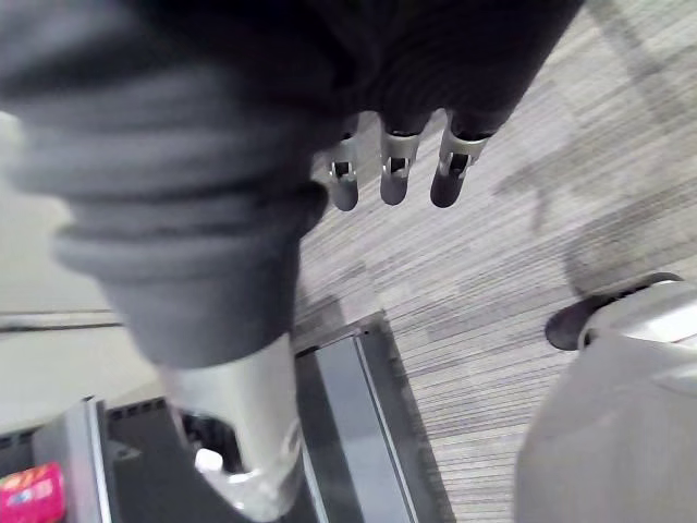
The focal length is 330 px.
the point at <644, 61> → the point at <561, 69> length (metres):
0.10
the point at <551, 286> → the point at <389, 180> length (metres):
0.49
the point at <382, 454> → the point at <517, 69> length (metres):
0.59
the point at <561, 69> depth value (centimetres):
51
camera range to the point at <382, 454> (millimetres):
552
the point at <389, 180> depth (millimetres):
161
